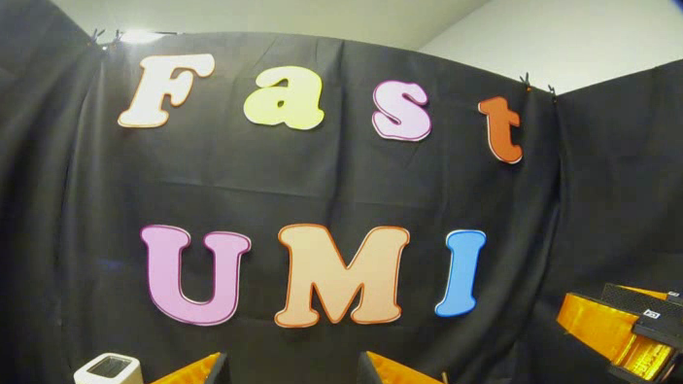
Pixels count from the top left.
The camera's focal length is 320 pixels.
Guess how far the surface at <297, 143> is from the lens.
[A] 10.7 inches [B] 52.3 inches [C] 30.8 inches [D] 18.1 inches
[C] 30.8 inches
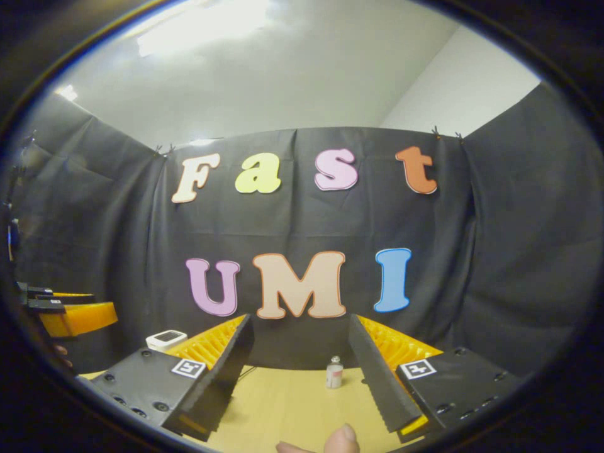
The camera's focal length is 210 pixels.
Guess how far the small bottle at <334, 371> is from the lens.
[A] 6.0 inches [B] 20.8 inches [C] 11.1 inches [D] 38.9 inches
[B] 20.8 inches
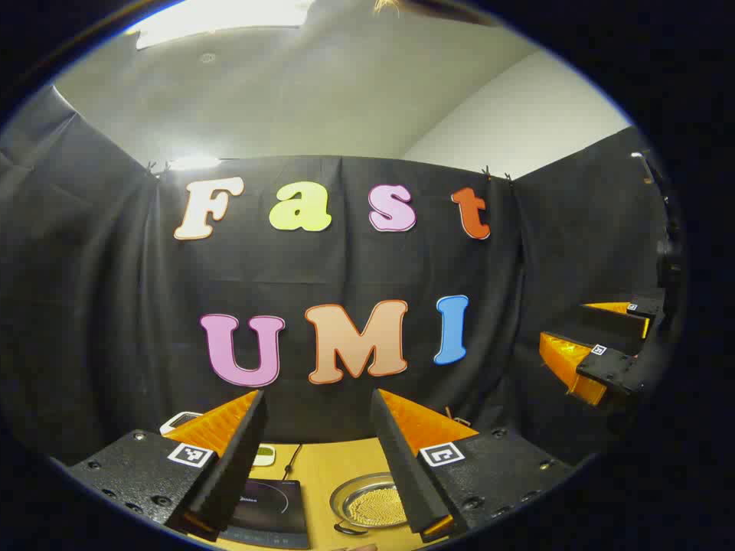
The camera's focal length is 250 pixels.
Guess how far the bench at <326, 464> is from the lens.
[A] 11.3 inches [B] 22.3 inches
[B] 22.3 inches
